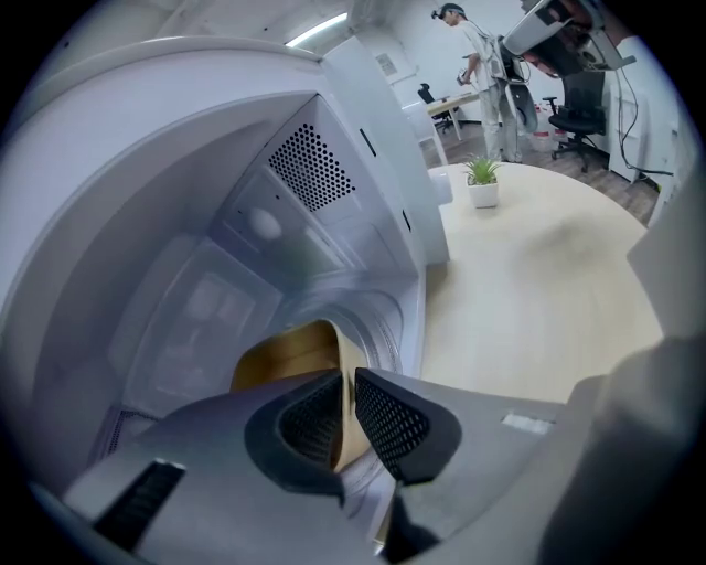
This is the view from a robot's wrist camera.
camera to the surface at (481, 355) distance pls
approximately 13.9 centimetres
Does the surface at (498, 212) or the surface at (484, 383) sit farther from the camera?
the surface at (498, 212)
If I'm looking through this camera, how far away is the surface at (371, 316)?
approximately 17.8 centimetres
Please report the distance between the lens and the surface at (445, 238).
approximately 17.8 centimetres
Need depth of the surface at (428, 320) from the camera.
approximately 19.2 centimetres
